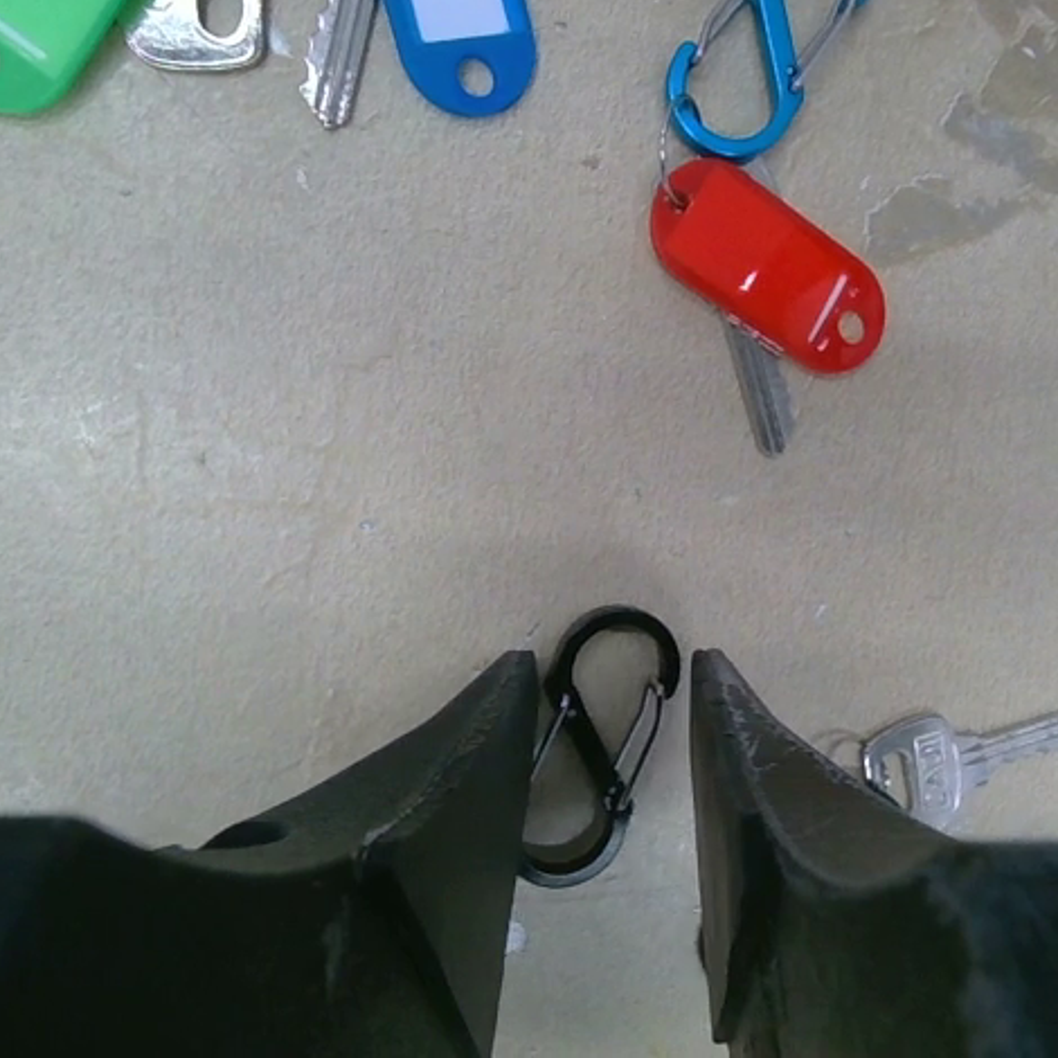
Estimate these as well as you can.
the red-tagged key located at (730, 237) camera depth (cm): 15.0
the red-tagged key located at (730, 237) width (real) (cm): 2.2
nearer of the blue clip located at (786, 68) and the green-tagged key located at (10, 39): green-tagged key
